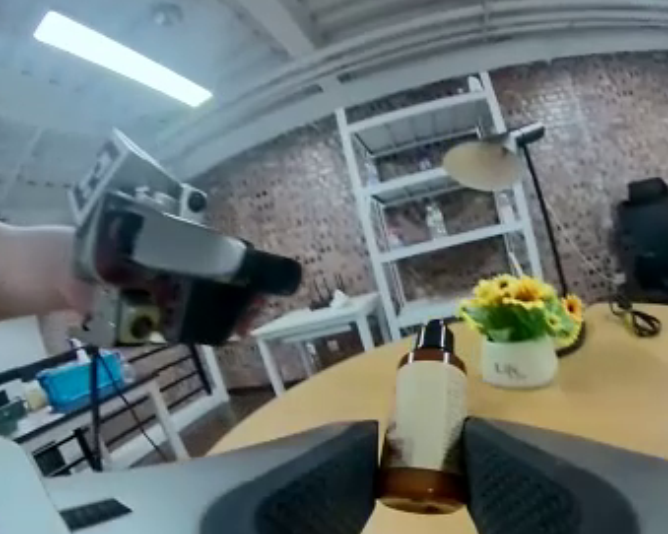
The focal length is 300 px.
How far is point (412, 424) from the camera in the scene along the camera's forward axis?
0.320 ft

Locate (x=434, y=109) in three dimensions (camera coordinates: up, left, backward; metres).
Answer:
(1.014, -0.590, -1.684)

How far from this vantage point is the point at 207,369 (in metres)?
3.30

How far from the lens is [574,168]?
1836 mm

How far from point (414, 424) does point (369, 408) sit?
468 millimetres

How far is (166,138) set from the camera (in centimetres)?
275.9

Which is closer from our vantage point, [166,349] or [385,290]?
[385,290]

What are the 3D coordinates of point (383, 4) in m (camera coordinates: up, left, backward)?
(2.135, -0.262, -1.963)

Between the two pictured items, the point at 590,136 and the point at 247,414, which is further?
the point at 247,414

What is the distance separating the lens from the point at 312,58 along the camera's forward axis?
204.9 centimetres

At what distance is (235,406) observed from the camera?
115.29 inches

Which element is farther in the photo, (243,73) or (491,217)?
(243,73)

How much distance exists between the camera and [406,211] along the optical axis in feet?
7.89

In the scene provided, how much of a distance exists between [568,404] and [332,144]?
2717 mm

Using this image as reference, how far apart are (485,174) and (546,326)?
0.32 metres

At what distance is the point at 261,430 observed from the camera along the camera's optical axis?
56.1cm

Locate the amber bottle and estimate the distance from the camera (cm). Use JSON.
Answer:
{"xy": [424, 412], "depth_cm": 9.8}

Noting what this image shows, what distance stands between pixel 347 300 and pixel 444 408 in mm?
1976
